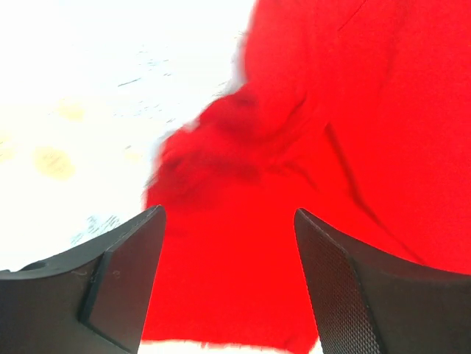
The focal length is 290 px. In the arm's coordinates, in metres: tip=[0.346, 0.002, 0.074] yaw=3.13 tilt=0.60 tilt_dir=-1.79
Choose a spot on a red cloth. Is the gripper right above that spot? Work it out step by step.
Red cloth: at (346, 127)
Where the gripper would land: (215, 180)
Error right in the image: about 0.094 m
Error up in the image: about 0.038 m
Image right, in the arm's axes = (cos(yaw), sin(yaw)) = (cos(3.13), sin(3.13)) = (-1.000, 0.012)
Image up, in the arm's axes = (-sin(yaw), cos(yaw)) = (-0.012, -1.000)
Move = error right * image right + error up * image up = 0.094 * (-1.000, 0.012) + 0.038 * (-0.012, -1.000) = (-0.094, -0.037) m
Goal = tip + move = (0.346, 0.002) + (-0.094, -0.037) = (0.252, -0.035) m
Length of the move = sqrt((-0.094)^2 + (-0.037)^2) = 0.101 m
Lined up (within 0.02 m)? 0.101 >= 0.02, so no
